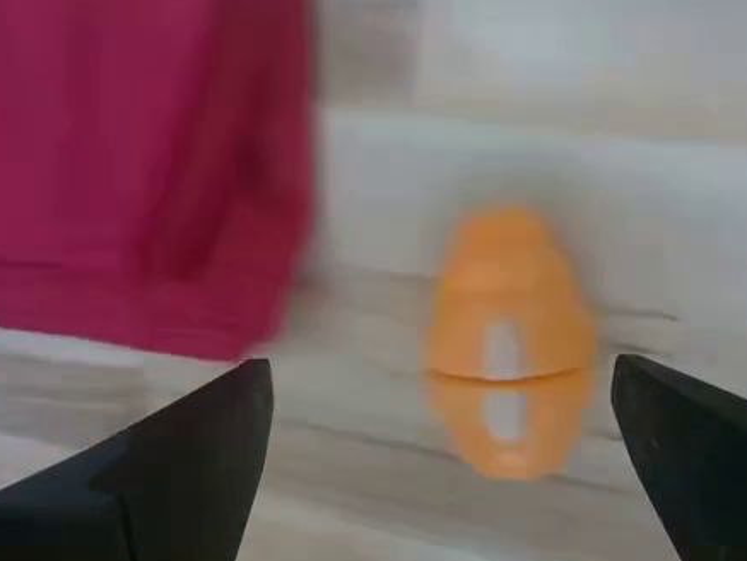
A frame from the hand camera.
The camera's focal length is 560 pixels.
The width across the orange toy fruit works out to 4.1 centimeters.
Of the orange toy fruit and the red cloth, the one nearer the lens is the orange toy fruit.
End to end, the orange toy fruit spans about 6.8 centimeters.
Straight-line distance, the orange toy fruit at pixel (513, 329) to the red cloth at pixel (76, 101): 14.3 centimeters.
